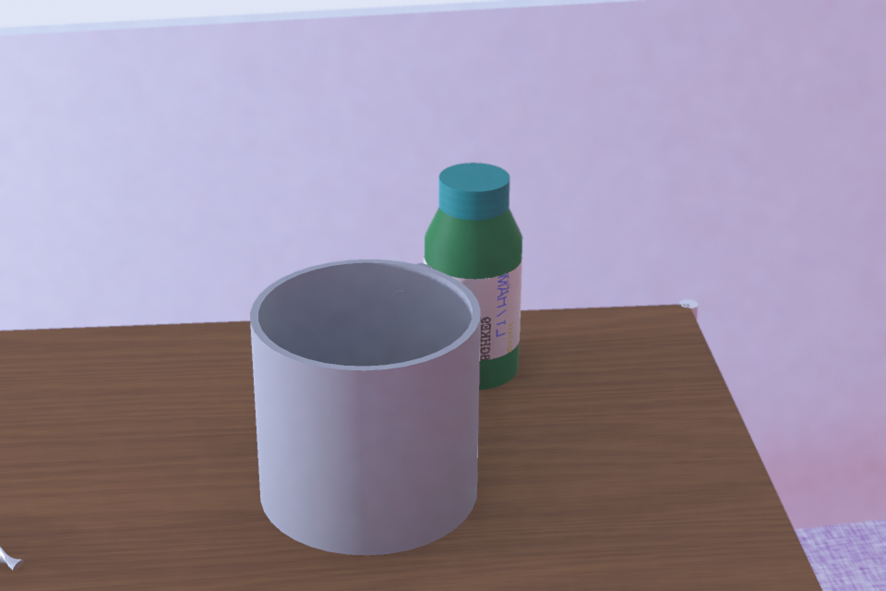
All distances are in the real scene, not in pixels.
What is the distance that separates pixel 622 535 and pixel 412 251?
84.3cm

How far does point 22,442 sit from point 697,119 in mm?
889

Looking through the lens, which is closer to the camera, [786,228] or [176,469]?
[176,469]

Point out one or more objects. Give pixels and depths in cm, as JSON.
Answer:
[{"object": "mug", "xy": [367, 423], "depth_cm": 58.1}]

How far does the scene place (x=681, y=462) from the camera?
2.181ft

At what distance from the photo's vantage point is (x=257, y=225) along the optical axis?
140.8cm

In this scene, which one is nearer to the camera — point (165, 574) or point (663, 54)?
point (165, 574)

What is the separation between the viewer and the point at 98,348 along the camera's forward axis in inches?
29.26

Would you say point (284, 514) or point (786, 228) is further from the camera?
point (786, 228)

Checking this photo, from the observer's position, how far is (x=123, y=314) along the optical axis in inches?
56.05

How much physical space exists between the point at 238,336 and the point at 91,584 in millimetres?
185

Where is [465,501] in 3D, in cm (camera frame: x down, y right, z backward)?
(7.9, 0.9, -62.5)

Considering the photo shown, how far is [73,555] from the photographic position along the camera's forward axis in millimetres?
608

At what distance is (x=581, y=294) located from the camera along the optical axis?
1.501 meters

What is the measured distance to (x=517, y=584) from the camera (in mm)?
594

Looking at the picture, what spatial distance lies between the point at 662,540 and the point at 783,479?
1067 mm

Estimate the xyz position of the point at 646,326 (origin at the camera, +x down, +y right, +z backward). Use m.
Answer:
(0.014, 0.095, -0.764)

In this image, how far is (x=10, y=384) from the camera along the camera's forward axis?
715 mm
